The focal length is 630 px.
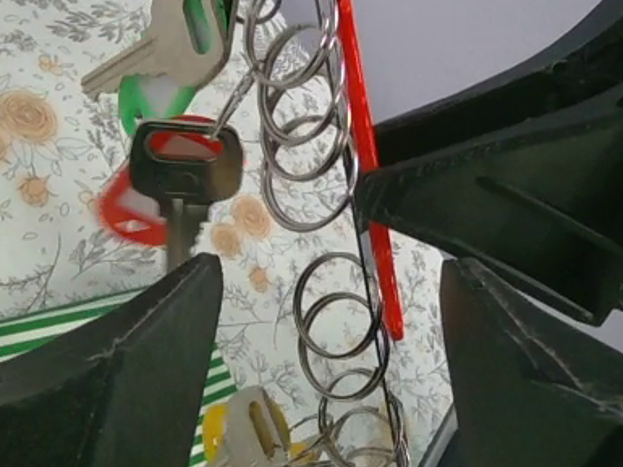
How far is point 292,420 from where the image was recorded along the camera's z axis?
44.6cm

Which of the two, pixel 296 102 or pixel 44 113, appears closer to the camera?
pixel 44 113

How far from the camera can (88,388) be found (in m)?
0.076

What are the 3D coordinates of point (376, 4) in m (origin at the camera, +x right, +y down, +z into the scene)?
(0.075, -0.265, 0.708)

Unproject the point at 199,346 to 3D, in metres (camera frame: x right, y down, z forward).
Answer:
(-0.022, 0.022, 0.128)

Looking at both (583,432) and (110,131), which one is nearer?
(583,432)

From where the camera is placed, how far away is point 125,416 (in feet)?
0.284

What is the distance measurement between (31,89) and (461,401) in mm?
382

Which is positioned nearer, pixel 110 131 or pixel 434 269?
pixel 110 131

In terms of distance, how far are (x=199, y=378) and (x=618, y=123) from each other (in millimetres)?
122

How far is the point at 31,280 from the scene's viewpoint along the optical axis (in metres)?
0.359

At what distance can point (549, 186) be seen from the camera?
0.173 metres

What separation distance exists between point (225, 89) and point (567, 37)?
398 mm

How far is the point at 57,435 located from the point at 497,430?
0.065 m

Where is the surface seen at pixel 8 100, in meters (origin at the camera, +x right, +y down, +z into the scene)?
(-0.190, -0.084, 0.400)

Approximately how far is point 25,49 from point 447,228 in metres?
0.363

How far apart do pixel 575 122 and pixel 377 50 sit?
592mm

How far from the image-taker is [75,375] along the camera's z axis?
80 mm

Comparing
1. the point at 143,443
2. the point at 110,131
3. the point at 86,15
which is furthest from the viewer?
the point at 86,15

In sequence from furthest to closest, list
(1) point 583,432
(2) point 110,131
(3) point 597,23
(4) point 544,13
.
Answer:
1. (4) point 544,13
2. (2) point 110,131
3. (3) point 597,23
4. (1) point 583,432

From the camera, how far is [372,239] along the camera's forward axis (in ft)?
0.618

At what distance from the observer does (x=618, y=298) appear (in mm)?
174

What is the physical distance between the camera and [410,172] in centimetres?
17.3
